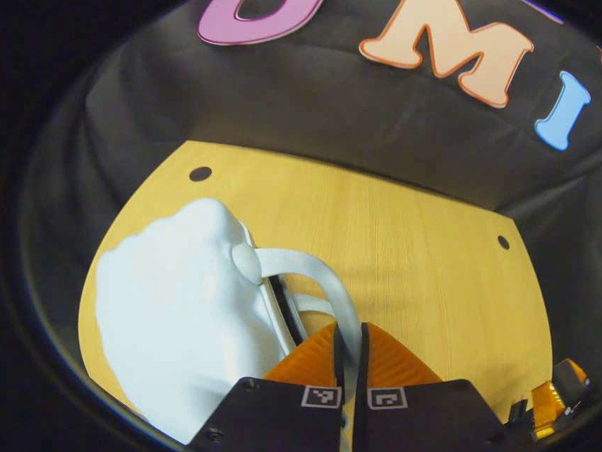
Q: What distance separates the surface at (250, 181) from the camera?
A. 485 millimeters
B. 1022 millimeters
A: A
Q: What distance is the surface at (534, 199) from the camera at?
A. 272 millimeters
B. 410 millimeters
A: B
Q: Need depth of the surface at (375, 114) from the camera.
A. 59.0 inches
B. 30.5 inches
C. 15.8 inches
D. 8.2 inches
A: C
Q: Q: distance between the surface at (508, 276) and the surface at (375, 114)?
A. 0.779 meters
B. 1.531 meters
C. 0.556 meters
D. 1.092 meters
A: C
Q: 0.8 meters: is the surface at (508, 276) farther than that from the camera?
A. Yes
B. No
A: B
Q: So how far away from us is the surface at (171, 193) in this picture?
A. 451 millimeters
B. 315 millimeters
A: A
